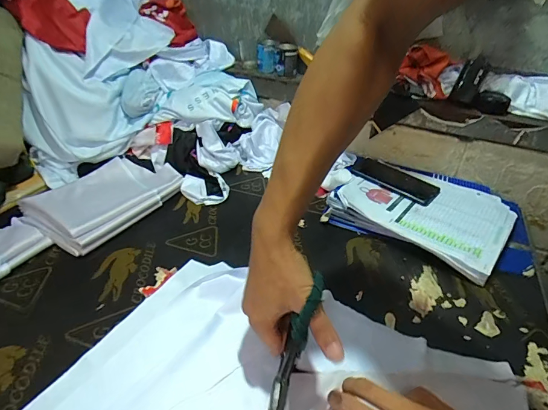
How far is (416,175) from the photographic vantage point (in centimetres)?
75.3

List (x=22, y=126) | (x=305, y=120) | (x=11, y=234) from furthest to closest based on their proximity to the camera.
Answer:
(x=22, y=126), (x=11, y=234), (x=305, y=120)

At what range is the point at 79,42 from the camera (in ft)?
2.322

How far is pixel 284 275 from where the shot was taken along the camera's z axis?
35.4 cm

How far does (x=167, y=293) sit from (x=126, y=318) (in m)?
0.061

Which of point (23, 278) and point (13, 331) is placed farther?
point (23, 278)

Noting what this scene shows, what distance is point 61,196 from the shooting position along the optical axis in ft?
2.098

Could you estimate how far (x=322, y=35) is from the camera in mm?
681

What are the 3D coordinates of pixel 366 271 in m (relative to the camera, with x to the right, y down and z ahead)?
(0.146, 0.105, 0.561)

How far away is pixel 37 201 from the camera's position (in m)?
0.600

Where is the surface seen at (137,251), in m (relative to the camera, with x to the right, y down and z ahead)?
(-0.221, 0.075, 0.570)

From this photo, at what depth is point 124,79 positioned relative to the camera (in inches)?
30.18

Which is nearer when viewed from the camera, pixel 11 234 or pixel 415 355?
pixel 415 355

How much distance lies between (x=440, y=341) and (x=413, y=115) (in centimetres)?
45.2

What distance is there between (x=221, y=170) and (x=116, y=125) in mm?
236

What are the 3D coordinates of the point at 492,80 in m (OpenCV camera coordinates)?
(0.434, -0.248, 0.702)

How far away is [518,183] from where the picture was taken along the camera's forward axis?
2.350 ft

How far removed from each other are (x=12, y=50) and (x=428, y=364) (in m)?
0.850

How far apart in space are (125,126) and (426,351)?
0.691 metres

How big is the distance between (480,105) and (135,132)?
699 mm

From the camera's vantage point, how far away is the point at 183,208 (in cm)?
67.4

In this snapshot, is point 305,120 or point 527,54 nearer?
point 305,120

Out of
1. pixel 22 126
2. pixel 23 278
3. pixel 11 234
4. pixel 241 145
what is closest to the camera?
pixel 23 278
